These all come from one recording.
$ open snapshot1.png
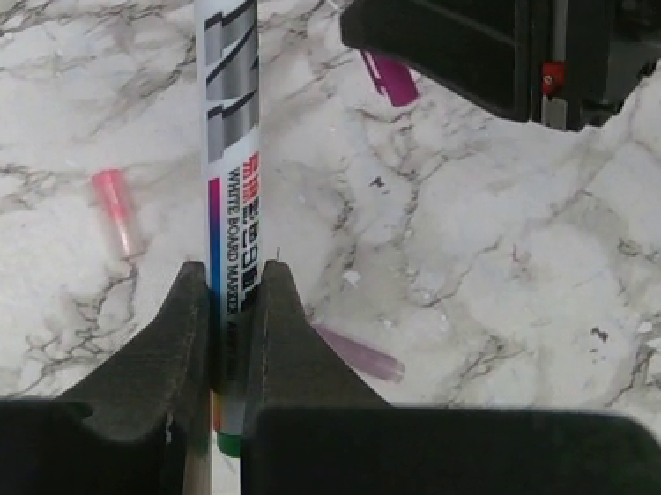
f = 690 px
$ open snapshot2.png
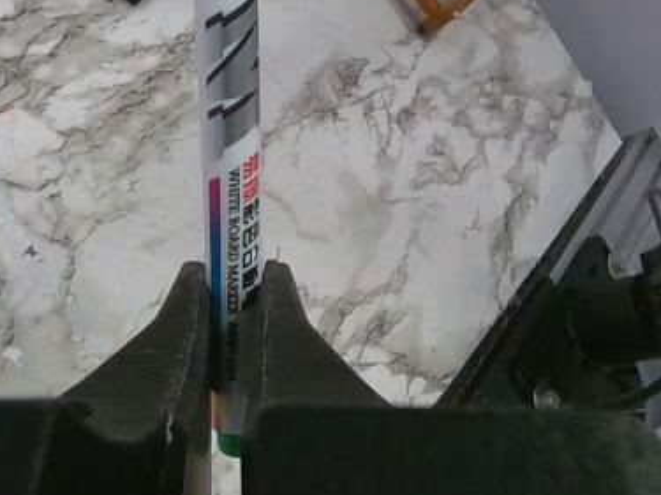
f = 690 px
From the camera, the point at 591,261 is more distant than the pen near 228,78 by 50.4 centimeters.
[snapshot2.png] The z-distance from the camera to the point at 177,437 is 6.6 centimeters.
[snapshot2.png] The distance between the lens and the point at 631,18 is 71.5 centimeters.
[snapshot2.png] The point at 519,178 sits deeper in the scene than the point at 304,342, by 49.2 centimeters.
